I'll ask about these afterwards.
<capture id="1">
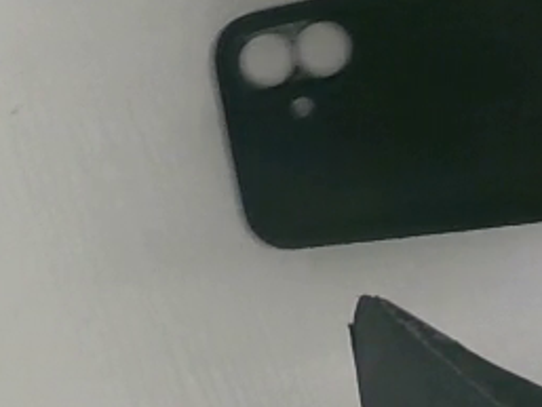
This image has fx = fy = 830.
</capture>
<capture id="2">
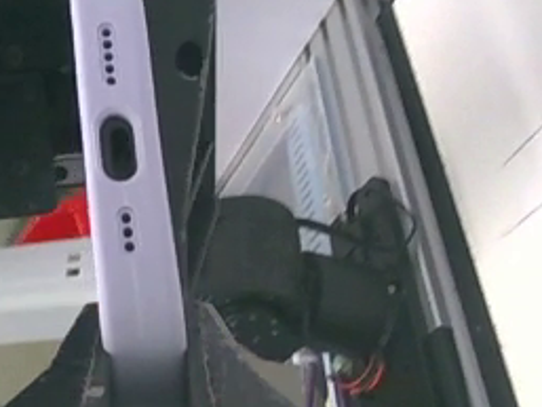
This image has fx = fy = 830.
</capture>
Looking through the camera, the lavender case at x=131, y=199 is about 5 inches away.
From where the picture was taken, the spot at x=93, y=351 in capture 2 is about 4 inches away.
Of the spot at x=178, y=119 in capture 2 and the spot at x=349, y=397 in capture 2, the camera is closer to the spot at x=178, y=119 in capture 2.
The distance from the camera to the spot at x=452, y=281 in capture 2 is 20 inches.
